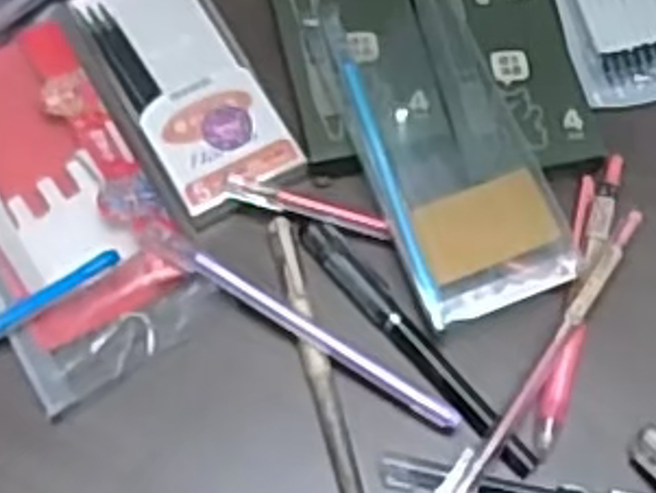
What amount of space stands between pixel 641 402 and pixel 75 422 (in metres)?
0.235

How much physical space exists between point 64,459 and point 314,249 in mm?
134

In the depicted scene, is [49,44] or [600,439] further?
[49,44]

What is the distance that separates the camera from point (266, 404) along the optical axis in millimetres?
507

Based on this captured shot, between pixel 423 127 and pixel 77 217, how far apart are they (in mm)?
159

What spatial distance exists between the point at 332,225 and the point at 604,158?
13.0 cm

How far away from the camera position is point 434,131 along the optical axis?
0.545m

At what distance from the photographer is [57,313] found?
1.714 ft

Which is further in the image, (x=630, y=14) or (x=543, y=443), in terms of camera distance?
(x=630, y=14)

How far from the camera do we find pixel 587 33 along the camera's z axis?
582mm

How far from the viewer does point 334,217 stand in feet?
1.767

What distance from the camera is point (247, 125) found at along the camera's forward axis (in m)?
0.553

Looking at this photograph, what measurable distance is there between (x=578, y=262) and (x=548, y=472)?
8.9 centimetres

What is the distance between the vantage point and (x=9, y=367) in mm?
514

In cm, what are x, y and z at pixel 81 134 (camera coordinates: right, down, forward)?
(-11.1, -5.1, 55.4)

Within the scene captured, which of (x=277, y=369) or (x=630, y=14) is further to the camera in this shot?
(x=630, y=14)

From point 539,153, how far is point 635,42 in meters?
0.090

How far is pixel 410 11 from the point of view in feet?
1.878

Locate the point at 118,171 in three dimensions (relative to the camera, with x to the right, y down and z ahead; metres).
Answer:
(-0.093, -0.034, 0.545)

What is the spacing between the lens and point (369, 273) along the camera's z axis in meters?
0.528

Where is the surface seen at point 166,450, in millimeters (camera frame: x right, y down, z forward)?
(-65, 82, 506)
